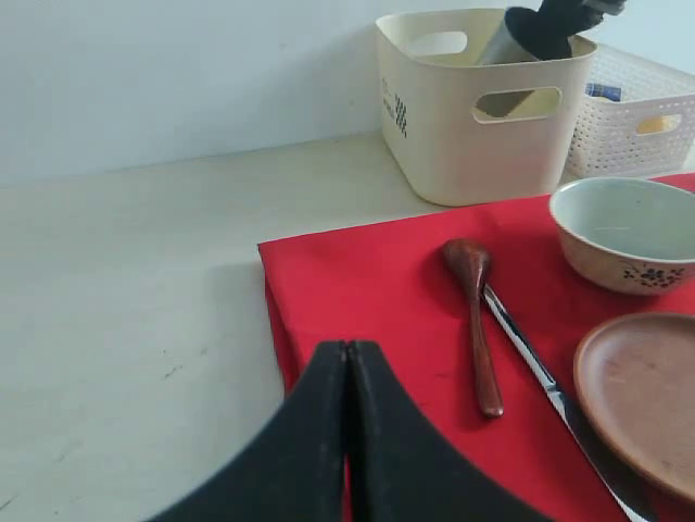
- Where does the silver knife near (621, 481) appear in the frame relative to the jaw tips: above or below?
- below
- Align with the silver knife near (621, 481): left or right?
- right
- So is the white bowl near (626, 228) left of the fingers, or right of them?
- right
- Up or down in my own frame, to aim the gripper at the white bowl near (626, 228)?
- down
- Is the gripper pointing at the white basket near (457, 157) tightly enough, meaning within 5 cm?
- no
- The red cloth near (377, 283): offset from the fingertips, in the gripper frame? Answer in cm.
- right by 2.4 cm, down by 11.3 cm, forward by 28.6 cm
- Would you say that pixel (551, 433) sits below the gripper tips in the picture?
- yes
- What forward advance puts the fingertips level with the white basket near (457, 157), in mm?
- 395 mm
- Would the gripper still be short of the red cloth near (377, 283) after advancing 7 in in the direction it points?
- yes
